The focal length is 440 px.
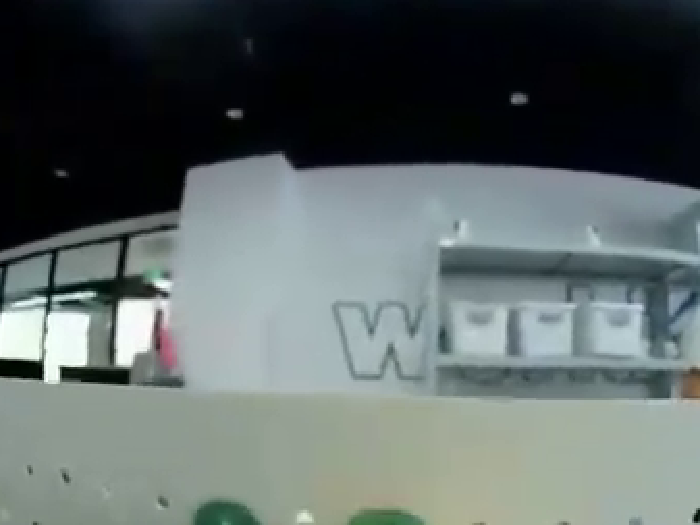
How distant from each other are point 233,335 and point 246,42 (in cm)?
172.9

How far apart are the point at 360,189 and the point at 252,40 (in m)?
1.238

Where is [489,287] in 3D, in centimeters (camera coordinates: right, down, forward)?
(80.7, 12.9, 248.4)

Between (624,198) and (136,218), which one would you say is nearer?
(624,198)

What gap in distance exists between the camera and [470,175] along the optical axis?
280.5 cm

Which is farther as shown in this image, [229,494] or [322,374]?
[322,374]

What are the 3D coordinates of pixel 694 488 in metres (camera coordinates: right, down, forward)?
(0.109, 0.065, 0.093)

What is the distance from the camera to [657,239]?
2.461m

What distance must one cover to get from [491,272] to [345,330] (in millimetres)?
938

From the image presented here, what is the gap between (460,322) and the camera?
1.946 metres

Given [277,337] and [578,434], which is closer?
[578,434]

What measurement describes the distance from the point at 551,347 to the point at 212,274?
2.060 m

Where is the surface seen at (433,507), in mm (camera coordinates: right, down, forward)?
(23, 68, 108)

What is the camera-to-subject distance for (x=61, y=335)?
365.2cm

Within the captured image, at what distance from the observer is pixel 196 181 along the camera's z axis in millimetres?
2992

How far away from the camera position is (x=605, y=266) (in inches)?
85.86

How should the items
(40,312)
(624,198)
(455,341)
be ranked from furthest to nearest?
(40,312) → (624,198) → (455,341)

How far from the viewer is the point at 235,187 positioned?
2946 mm

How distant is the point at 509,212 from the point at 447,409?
109.31 inches

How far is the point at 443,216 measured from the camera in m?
2.235

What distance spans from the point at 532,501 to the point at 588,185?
3.037 metres

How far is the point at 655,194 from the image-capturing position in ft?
8.376

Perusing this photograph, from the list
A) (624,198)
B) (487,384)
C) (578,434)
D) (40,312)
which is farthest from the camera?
(40,312)
